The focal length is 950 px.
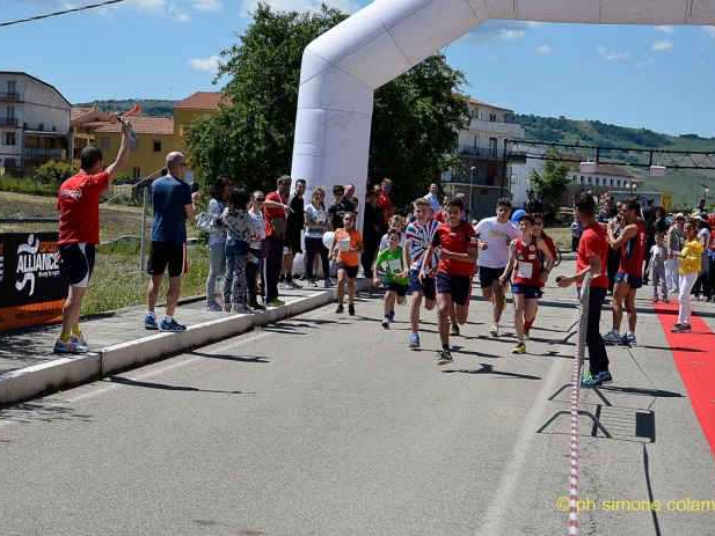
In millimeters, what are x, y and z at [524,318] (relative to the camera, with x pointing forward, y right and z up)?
(12121, 2132, -651)

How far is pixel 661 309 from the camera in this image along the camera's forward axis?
1904cm

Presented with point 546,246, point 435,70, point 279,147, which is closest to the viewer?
point 546,246

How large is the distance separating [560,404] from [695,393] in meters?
1.96

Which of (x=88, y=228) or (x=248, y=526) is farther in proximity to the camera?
(x=88, y=228)

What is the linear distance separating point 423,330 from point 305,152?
604 cm

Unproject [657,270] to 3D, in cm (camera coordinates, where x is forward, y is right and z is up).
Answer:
(2040, 645, -5)

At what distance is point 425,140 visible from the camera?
3885 centimetres

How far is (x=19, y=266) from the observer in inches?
428

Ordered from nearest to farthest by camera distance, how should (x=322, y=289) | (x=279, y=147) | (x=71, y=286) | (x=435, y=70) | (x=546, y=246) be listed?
(x=71, y=286) → (x=546, y=246) → (x=322, y=289) → (x=279, y=147) → (x=435, y=70)

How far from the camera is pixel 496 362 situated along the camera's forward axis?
11.2 metres

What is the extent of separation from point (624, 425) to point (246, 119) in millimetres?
27419

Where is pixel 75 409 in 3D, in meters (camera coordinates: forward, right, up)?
(7.73, -2.30, -1.15)

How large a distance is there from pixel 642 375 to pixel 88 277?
6.14 metres

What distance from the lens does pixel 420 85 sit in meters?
41.1

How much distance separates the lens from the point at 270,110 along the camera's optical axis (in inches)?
1348

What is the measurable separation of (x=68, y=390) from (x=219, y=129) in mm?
27294

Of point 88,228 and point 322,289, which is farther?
point 322,289

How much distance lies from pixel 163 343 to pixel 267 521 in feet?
18.7

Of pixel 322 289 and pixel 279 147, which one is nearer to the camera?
pixel 322 289

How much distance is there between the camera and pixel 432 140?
3857 cm

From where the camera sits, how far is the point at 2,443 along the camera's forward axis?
6523 mm

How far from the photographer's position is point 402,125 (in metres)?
33.0
